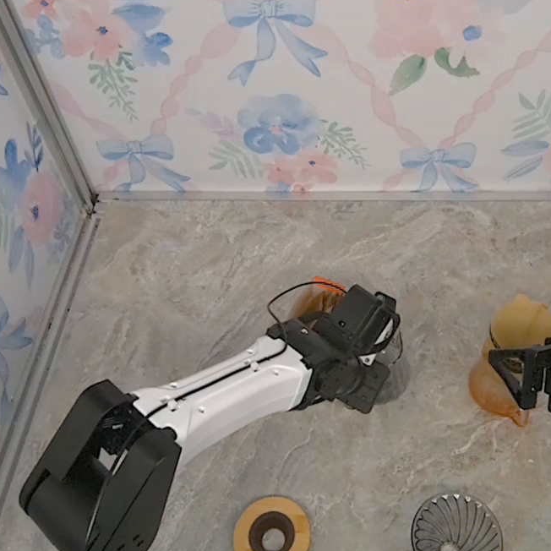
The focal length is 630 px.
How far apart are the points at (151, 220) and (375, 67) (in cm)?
51.4
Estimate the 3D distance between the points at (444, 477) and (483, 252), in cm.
43.9
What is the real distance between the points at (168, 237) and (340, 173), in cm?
35.2
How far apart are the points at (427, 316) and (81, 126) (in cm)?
71.5
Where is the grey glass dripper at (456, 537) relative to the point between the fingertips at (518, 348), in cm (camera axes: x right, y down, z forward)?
-5.8, 25.6, 8.2
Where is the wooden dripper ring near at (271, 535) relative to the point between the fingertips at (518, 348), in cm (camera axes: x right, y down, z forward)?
-30.0, 26.2, 10.5
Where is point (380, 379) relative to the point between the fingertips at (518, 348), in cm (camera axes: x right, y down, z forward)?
-15.7, 4.8, 7.1
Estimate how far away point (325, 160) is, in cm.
122.6
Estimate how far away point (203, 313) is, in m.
1.068
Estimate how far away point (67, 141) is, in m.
1.165
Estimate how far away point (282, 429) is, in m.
0.936
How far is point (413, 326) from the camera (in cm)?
105.9
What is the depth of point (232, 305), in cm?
108.3
